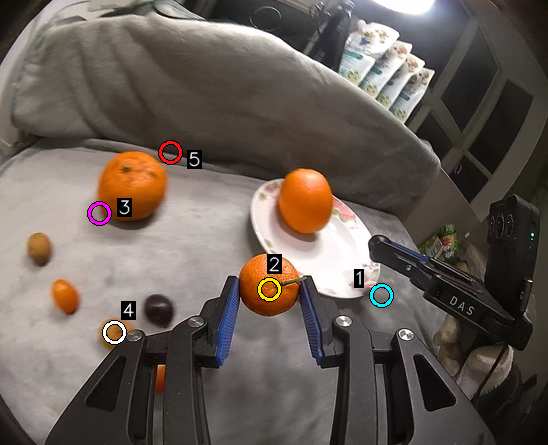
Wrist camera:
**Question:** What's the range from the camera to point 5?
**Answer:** 26.0 cm.

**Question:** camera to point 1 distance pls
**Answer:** 25.1 cm.

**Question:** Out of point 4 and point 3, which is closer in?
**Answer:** Point 4.

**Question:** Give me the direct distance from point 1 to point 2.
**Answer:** 21.9 cm.

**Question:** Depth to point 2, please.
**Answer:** 10.8 cm.

